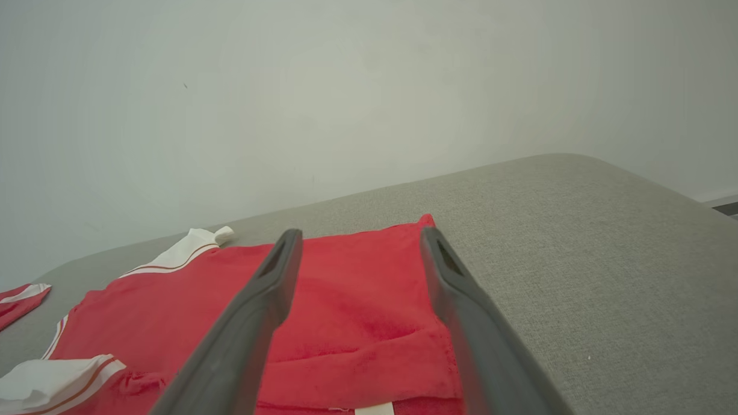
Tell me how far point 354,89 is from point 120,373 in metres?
0.554

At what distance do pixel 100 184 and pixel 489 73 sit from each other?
0.891 metres

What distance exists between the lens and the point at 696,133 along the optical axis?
0.609 metres

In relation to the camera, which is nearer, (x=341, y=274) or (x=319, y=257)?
(x=341, y=274)

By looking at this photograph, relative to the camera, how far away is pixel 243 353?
6.3 cm

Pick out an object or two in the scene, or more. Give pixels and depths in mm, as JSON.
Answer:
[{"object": "hem", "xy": [387, 375], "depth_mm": 185}]

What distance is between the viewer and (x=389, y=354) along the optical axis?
193mm

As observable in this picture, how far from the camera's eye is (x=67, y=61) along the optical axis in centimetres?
58.4

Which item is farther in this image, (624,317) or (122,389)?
(122,389)

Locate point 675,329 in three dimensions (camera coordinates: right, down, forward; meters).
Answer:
(0.202, 0.080, 0.177)

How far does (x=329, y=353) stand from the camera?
0.699 feet

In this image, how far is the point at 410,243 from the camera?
1.004ft

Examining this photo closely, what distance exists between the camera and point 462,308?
75 millimetres

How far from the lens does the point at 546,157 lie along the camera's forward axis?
0.504 m

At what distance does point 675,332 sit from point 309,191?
621 millimetres

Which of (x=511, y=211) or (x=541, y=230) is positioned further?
(x=511, y=211)

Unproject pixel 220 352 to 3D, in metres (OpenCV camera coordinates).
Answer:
(-0.032, 0.031, 0.061)

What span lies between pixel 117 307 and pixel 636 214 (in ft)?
1.906
